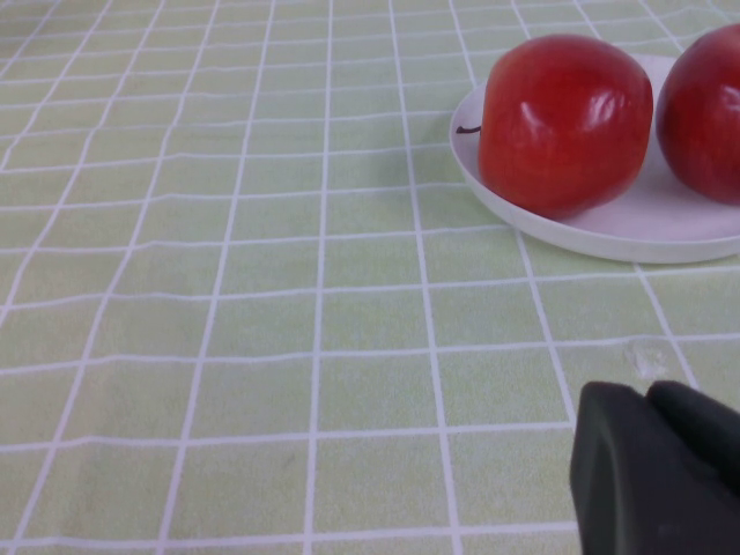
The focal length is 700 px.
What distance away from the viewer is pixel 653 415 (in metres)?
0.098

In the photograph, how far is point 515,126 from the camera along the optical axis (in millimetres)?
299

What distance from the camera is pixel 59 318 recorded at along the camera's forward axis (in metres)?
0.319

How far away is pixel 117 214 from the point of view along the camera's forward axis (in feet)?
1.230

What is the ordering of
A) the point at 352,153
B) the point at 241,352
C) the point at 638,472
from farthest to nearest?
1. the point at 352,153
2. the point at 241,352
3. the point at 638,472

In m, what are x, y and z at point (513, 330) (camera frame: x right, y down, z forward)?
(0.063, 0.018, 0.295)

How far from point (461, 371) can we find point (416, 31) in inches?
13.03

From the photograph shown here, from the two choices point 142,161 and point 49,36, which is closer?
point 142,161

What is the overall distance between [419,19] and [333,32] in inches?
2.64

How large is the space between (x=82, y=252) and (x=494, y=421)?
0.725ft

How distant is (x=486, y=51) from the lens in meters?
0.492

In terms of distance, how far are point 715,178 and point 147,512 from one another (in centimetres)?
28.3

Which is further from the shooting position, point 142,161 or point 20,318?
point 142,161

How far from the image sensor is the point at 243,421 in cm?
26.9

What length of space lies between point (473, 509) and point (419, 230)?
0.499 ft

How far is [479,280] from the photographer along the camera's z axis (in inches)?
12.54

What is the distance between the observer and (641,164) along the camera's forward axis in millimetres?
313

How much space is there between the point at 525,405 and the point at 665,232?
0.417 feet

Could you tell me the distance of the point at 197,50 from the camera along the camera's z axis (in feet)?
1.718

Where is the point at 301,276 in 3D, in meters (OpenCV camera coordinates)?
(-0.030, -0.005, 0.328)

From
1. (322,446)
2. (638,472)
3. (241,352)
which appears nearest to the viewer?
(638,472)

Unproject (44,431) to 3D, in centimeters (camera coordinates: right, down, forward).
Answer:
(-12.4, 5.6, 27.2)
